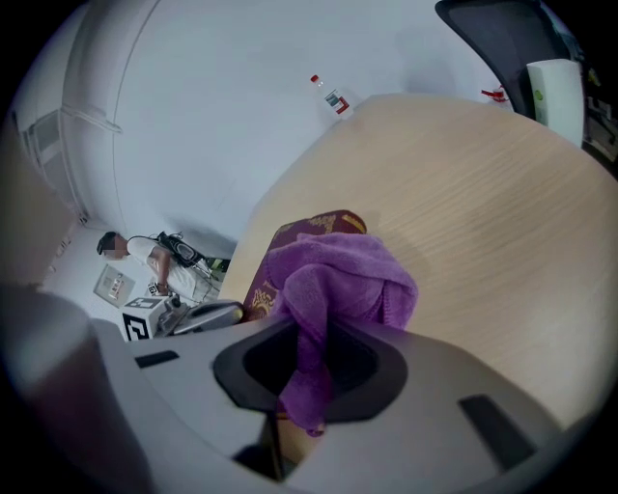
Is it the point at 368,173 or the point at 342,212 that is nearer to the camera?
the point at 342,212

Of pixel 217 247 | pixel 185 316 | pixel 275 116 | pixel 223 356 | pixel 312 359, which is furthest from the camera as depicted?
pixel 217 247

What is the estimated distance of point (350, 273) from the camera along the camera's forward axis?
0.349 feet

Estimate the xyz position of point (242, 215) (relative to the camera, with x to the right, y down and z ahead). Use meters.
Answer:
(-0.554, -0.217, 1.085)

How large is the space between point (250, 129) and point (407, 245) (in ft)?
3.03

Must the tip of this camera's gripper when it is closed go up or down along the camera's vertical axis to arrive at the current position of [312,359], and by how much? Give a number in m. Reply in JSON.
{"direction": "down", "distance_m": 0.032}

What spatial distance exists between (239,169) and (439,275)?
104.3 centimetres

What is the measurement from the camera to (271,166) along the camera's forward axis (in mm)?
811

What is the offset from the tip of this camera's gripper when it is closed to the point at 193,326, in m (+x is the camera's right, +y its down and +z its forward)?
(-0.157, 0.063, 0.044)

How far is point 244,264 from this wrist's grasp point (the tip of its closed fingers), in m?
0.47

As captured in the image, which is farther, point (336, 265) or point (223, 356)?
point (336, 265)

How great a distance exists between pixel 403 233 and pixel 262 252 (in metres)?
0.38

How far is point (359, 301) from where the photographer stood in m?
0.10

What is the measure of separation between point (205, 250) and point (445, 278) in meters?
1.91

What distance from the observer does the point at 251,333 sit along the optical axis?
0.07 metres

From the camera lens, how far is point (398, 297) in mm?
103

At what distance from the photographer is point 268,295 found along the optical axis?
18.2 cm

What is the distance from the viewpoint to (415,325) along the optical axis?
93mm

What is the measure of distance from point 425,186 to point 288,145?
2.628 feet

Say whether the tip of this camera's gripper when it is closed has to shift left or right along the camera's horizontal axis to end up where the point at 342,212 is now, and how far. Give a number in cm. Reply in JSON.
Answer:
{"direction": "right", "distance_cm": 4.0}

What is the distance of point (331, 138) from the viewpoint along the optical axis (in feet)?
1.72

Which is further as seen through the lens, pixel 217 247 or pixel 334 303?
pixel 217 247

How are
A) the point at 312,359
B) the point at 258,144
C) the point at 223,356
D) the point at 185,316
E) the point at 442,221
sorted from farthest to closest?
the point at 258,144
the point at 185,316
the point at 442,221
the point at 312,359
the point at 223,356

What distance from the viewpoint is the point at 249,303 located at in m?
0.21

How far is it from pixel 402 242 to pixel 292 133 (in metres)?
0.83

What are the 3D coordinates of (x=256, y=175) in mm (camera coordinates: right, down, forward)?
(-358, -435, 850)

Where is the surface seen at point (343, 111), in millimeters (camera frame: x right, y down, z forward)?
(135, -574, 499)
